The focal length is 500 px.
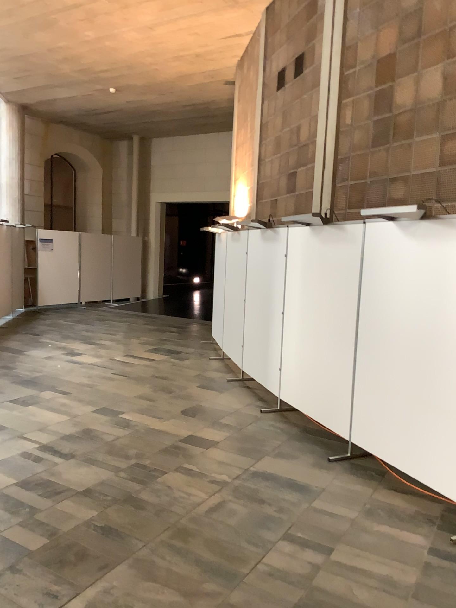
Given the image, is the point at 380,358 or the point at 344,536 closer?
the point at 344,536

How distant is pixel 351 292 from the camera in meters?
4.12

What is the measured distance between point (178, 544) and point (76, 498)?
0.84m

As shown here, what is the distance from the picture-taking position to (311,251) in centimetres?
473

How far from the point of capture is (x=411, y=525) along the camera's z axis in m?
3.13

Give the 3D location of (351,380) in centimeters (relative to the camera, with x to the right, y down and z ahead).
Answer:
(103, 68, 416)

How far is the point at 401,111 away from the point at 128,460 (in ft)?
11.4

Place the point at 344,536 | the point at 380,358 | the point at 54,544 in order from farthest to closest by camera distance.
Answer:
the point at 380,358 → the point at 344,536 → the point at 54,544

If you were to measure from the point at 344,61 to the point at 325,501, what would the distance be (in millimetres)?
3806

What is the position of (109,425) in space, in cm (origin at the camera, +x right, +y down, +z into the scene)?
(-107, 116, 459)

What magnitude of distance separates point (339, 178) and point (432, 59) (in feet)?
4.24

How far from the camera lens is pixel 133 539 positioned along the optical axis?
9.45 feet

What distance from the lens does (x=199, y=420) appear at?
15.9 ft

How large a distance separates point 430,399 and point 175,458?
1.95 m

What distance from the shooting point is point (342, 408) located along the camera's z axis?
14.1 feet

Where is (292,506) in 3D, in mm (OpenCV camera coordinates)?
(429, 1376, 3328)

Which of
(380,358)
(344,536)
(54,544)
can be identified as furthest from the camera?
(380,358)

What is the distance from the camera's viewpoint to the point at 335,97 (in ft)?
15.7

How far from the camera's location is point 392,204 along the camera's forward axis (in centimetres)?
408

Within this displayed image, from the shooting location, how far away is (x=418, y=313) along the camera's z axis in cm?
348

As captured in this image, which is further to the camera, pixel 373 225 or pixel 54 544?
pixel 373 225

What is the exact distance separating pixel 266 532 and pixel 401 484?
1203 millimetres
